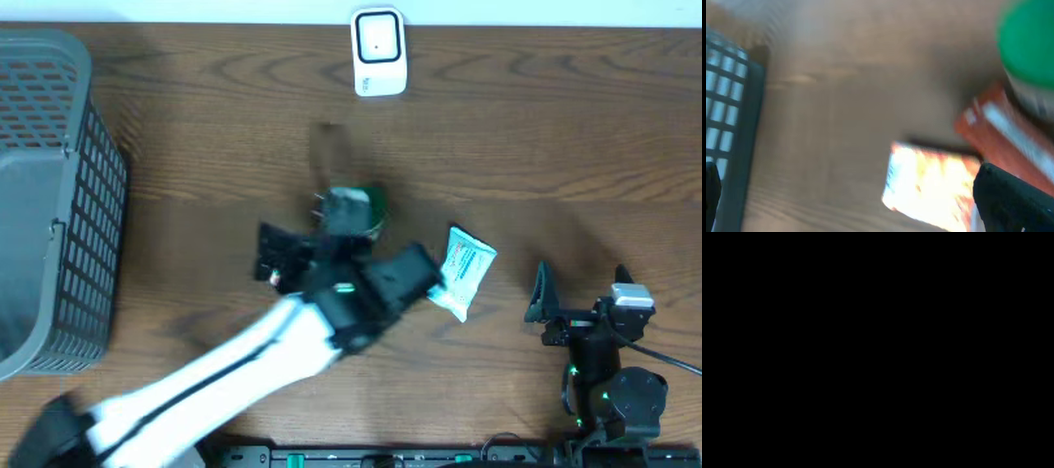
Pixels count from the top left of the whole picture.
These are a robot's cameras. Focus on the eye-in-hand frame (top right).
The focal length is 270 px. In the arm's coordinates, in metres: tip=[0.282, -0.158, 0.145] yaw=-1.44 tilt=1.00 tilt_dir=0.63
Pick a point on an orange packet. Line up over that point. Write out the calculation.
Orange packet: at (929, 182)
Spot straight below the gripper: (955, 184)
Offset right in the picture ≈ -0.019 m
Offset up in the picture ≈ 0.002 m
Picture right, in the arm's axes = (cos(yaw), sin(yaw)) = (cos(-1.44), sin(-1.44)) = (0.130, -0.991)
Picture up, in the arm's axes = (-sin(yaw), cos(yaw)) = (0.991, 0.130)
Move = offset right · picture right + offset up · picture up = -0.019 · (0.130, -0.991) + 0.002 · (0.991, 0.130) = (0.000, 0.019) m
Goal = tip + move = (0.282, -0.158) + (0.000, 0.019) = (0.282, -0.139) m
Distance to move = √(0.000² + 0.019²) = 0.019 m
Lined up already (within 0.02 m)? 0.019 < 0.02, so yes
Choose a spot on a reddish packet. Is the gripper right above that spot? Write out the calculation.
Reddish packet: at (1003, 137)
Spot straight below the gripper: (955, 184)
Offset right in the picture ≈ 0.038 m
Offset up in the picture ≈ 0.032 m
Picture right, in the arm's axes = (cos(yaw), sin(yaw)) = (cos(-1.44), sin(-1.44)) = (0.130, -0.991)
Picture up, in the arm's axes = (-sin(yaw), cos(yaw)) = (0.991, 0.130)
Move = offset right · picture right + offset up · picture up = 0.038 · (0.130, -0.991) + 0.032 · (0.991, 0.130) = (0.037, -0.033) m
Goal = tip + move = (0.282, -0.158) + (0.037, -0.033) = (0.319, -0.191) m
Distance to move = √(0.037² + (-0.033)²) = 0.050 m
Lined up (within 0.02 m)? 0.050 ≥ 0.02, so no
